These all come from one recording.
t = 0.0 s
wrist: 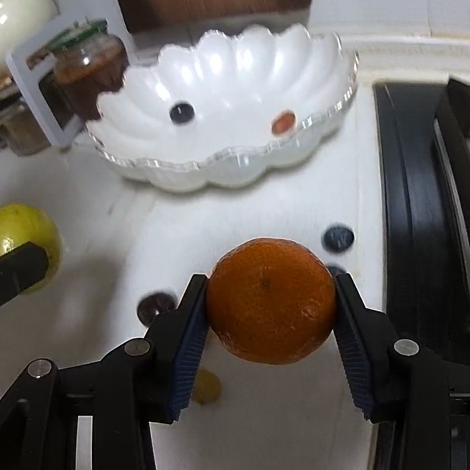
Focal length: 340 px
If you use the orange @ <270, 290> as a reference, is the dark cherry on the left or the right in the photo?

left

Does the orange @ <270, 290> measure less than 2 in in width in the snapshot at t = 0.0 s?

yes

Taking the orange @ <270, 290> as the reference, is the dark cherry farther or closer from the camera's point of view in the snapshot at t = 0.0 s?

farther

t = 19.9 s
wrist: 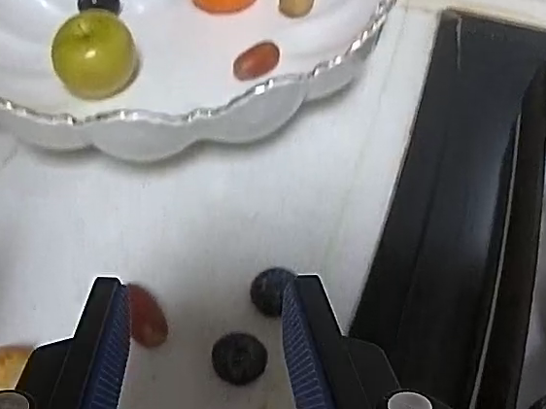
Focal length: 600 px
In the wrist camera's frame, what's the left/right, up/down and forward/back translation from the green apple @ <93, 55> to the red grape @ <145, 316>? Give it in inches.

right: 1.4; down: 4.6; back: 3.2

